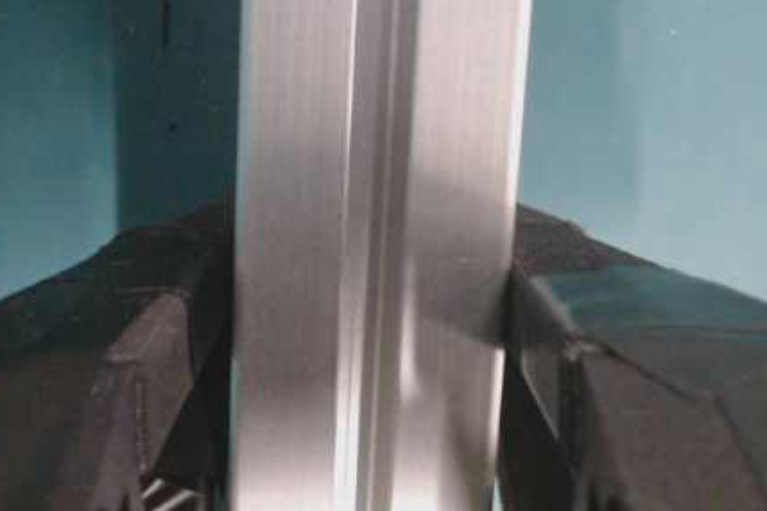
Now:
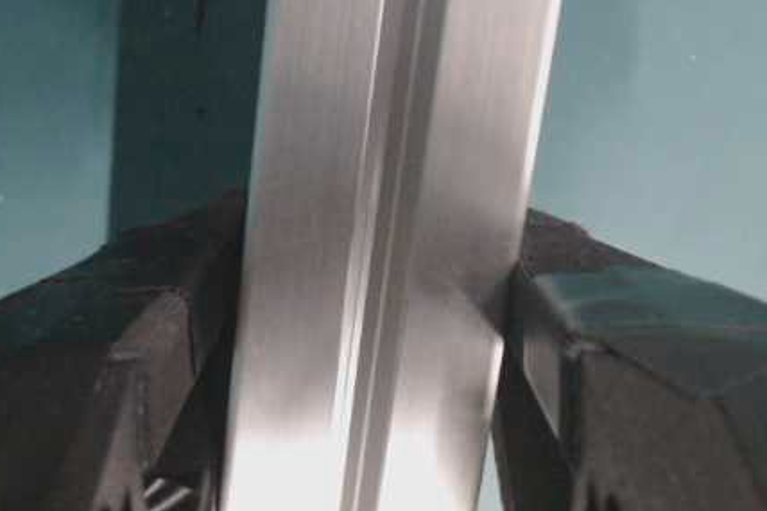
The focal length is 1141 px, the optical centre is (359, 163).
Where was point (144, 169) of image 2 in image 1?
[122, 183]
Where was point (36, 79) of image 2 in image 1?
[13, 100]
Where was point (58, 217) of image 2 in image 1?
[41, 237]
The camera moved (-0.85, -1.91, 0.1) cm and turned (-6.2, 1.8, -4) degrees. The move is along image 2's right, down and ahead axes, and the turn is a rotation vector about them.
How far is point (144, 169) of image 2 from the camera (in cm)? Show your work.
Match in image 1: (122, 183)
Lens distortion: small
Corrected for the turn = (122, 183) rotated by (6.2, -1.8, 4) degrees = (87, 41)
Shift in y = 41 − 169 = -128 px
Pixels from centre = 41 − 163 = -122 px
Depth = (focal length × move down − pixels from centre × move ahead) / shift = (1141 × (-1.91) − (-122) × 0.1) / (-128) = (-2179.31 − (-12.2)) / (-128) = -2167.11 / (-128) = 16.9 cm
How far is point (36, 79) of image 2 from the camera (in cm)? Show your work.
Match in image 1: (13, 100)
Lens distortion: small
Corrected for the turn = (13, 100) rotated by (6.2, -1.8, 4) degrees = (-22, -52)
Shift in y = -52 − 79 = -131 px
Pixels from centre = -52 − 163 = -215 px
Depth = (focal length × move down − pixels from centre × move ahead) / shift = (1141 × (-1.91) − (-215) × 0.1) / (-131) = (-2179.31 − (-21.5)) / (-131) = -2157.81 / (-131) = 16.5 cm
